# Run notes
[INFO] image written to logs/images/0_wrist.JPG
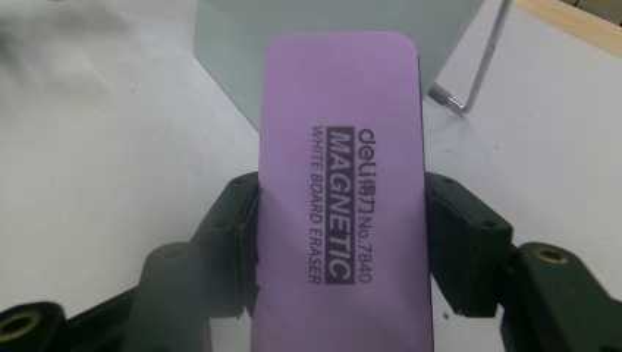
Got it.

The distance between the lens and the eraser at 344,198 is 80mm.
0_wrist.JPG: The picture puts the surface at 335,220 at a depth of 80mm.
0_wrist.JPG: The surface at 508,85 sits 271mm from the camera.
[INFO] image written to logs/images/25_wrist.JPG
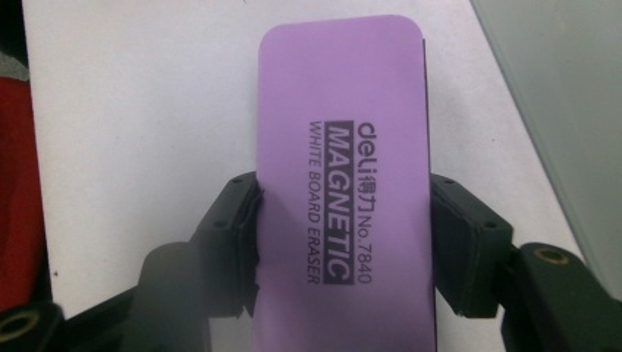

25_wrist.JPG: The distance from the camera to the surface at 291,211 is 81mm.
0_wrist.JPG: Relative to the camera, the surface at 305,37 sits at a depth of 88mm.
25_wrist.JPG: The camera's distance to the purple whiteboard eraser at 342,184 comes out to 79mm.
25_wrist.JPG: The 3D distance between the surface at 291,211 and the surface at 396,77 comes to 44mm.
